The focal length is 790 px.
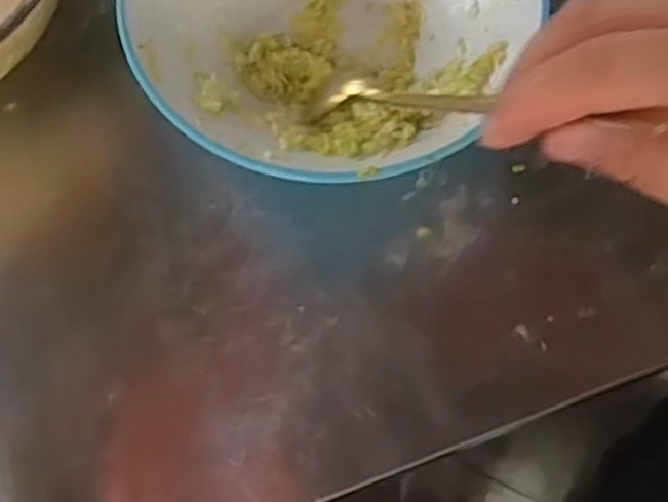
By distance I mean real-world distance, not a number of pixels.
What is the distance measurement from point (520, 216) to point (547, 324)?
5.4 centimetres

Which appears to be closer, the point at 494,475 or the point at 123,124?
the point at 123,124

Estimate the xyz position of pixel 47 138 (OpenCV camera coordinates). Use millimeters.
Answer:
(-150, -60, 417)

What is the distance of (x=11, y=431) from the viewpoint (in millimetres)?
364

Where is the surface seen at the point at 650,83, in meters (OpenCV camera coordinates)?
(0.089, -0.047, 0.216)

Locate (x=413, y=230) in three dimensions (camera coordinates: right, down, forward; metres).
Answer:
(0.039, -0.011, 0.390)

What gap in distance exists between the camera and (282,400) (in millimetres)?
371

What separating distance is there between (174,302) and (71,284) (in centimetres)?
5.0

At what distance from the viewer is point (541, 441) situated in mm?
1151

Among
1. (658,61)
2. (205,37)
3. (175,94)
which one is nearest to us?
(658,61)

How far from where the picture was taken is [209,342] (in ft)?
1.239

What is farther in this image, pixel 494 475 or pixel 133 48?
pixel 494 475

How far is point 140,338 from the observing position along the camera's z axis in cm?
37.9

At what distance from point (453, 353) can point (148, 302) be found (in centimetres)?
14.4

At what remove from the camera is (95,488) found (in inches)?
14.00

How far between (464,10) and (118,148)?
7.56 inches

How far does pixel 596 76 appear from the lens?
0.223 metres

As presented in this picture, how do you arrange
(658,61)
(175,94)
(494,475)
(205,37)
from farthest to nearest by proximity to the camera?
(494,475), (205,37), (175,94), (658,61)

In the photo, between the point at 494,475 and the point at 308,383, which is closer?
the point at 308,383

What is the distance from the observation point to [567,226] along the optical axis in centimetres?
38.6

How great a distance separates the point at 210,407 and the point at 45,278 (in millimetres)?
101

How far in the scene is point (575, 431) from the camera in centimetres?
115.9
